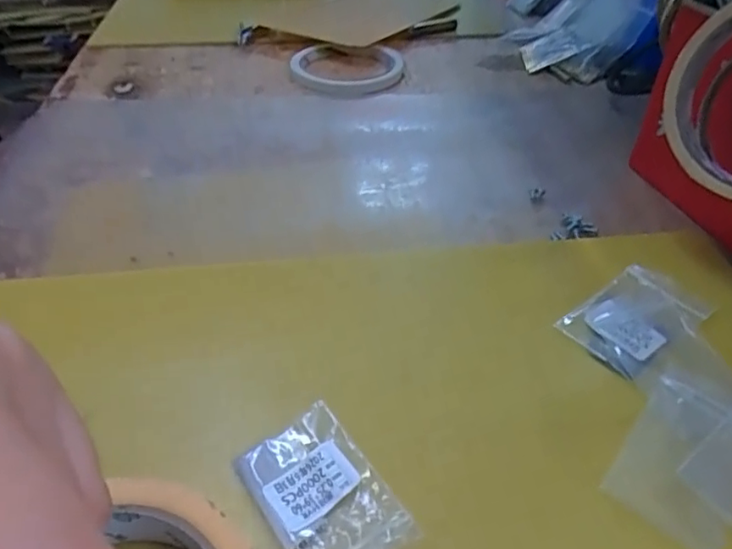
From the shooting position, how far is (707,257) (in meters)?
0.294

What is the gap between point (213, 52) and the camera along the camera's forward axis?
52.8cm

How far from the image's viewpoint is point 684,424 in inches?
8.22

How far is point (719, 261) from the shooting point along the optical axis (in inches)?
11.56

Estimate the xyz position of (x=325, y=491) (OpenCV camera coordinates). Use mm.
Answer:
(-14, 75, 195)

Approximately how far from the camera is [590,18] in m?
0.499

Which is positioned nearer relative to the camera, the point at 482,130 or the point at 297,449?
the point at 297,449

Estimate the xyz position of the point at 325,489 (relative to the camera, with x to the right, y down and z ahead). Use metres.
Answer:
(-0.014, 0.074, 0.196)

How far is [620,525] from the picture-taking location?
0.186 metres

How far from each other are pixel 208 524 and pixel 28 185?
0.270 metres

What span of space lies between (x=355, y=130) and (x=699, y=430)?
0.963ft

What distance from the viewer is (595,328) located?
0.815 ft

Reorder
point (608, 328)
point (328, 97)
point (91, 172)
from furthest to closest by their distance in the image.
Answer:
point (328, 97), point (91, 172), point (608, 328)

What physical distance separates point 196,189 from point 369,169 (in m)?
0.112

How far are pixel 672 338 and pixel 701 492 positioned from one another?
73 mm

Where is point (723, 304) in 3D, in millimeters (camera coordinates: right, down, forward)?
(166, 14, 264)

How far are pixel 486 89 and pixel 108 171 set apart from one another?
11.60 inches

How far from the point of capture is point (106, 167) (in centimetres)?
36.4

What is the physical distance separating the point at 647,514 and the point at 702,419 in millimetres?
47

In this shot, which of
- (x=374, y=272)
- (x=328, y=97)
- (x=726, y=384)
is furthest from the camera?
(x=328, y=97)

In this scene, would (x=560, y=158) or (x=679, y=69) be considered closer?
(x=679, y=69)

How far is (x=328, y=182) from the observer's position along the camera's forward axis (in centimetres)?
38.2

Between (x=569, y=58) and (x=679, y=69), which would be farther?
(x=569, y=58)
